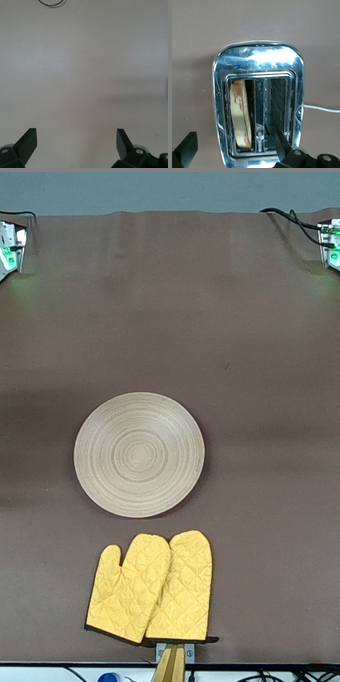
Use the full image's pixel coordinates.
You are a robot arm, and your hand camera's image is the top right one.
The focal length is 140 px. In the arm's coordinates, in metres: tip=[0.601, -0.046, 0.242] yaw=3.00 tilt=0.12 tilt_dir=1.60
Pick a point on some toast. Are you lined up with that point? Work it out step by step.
Toast: at (239, 115)
Going straight down, the gripper lands at: (237, 113)
Offset right in the image ≈ 0.003 m
Offset up in the image ≈ -0.005 m
Image right, in the arm's axes = (cos(yaw), sin(yaw)) = (cos(3.00), sin(3.00)) = (-0.990, 0.141)
Image up, in the arm's axes = (-sin(yaw), cos(yaw)) = (-0.141, -0.990)
Move = offset right * image right + offset up * image up = 0.003 * (-0.990, 0.141) + (-0.005) * (-0.141, -0.990) = (-0.002, 0.005) m
New position = tip + move = (0.601, -0.046) + (-0.002, 0.005) = (0.599, -0.041) m
Distance to move = sqrt((-0.002)^2 + 0.005^2) = 0.005 m
Lined up (within 0.02 m)? 0.005 < 0.02, so yes
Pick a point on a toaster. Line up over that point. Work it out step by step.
Toaster: at (293, 88)
Going straight down, the gripper lands at: (237, 113)
Offset right in the image ≈ 0.092 m
Offset up in the image ≈ 0.038 m
Image right, in the arm's axes = (cos(yaw), sin(yaw)) = (cos(3.00), sin(3.00)) = (-0.990, 0.141)
Image up, in the arm's axes = (-sin(yaw), cos(yaw)) = (-0.141, -0.990)
Move = offset right * image right + offset up * image up = 0.092 * (-0.990, 0.141) + 0.038 * (-0.141, -0.990) = (-0.096, -0.025) m
New position = tip + move = (0.601, -0.046) + (-0.096, -0.025) = (0.505, -0.071) m
Distance to move = sqrt((-0.096)^2 + (-0.025)^2) = 0.099 m
Lined up already (within 0.02 m)? 0.099 >= 0.02, so no
